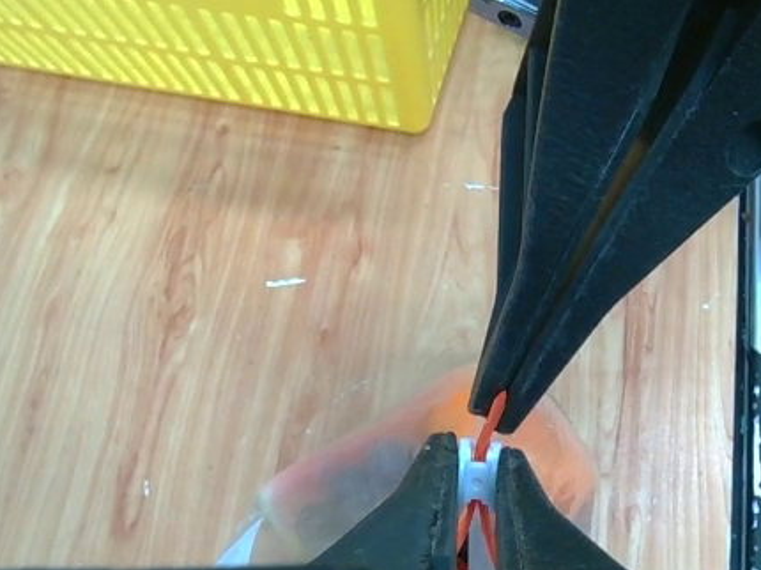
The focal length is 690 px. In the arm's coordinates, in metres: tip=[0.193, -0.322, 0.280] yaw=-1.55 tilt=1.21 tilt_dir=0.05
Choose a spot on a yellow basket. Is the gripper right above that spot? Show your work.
Yellow basket: pixel (335, 29)
Spot straight below the gripper: (524, 555)
Gap right in the image ≈ -0.098 m
Gap up in the image ≈ 0.266 m
Image right, in the arm's axes = (cos(yaw), sin(yaw)) = (cos(-1.55), sin(-1.55)) = (0.021, -1.000)
Image up, in the arm's axes = (-sin(yaw), cos(yaw)) = (1.000, 0.021)
Move = gap right × image right + gap up × image up = -0.098 × (0.021, -1.000) + 0.266 × (1.000, 0.021) = (0.264, 0.104) m
Target = tip + move = (0.193, -0.322) + (0.264, 0.104) = (0.457, -0.218) m
Length of the move = √(0.264² + 0.104²) = 0.284 m
Lined up (within 0.02 m)? 0.284 ≥ 0.02, so no
